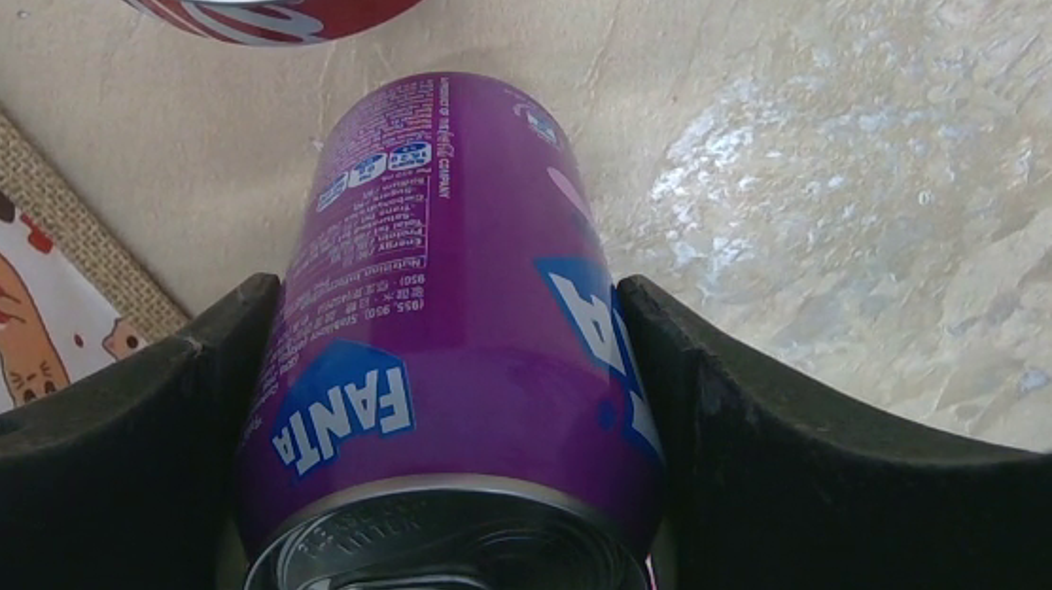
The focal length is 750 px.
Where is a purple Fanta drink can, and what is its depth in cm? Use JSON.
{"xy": [432, 195], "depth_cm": 12.4}
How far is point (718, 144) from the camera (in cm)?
20.1
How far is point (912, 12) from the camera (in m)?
0.190
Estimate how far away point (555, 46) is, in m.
0.191
